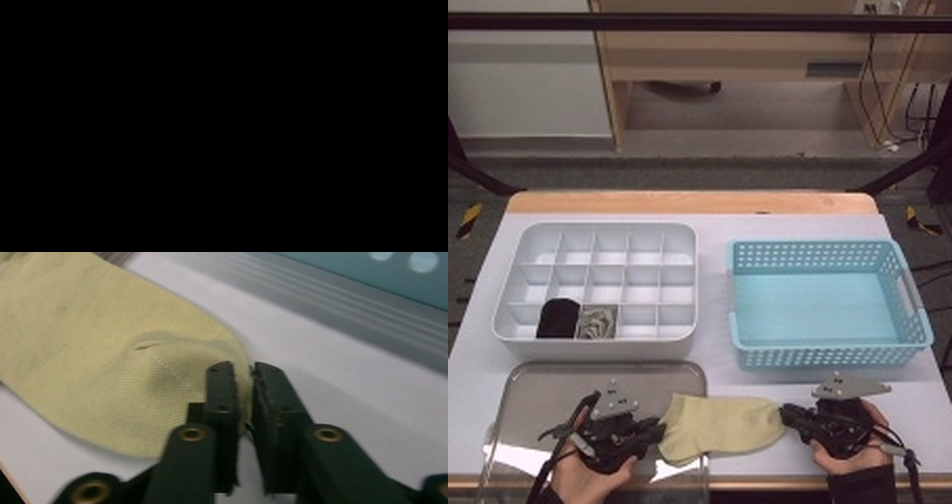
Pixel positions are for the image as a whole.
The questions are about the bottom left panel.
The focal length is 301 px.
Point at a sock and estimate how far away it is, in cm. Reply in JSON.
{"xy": [83, 360], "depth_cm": 13.0}
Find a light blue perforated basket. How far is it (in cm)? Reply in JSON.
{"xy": [410, 259], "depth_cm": 10.8}
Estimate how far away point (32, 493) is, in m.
0.119
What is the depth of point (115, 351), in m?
0.127
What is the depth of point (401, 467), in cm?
9.7
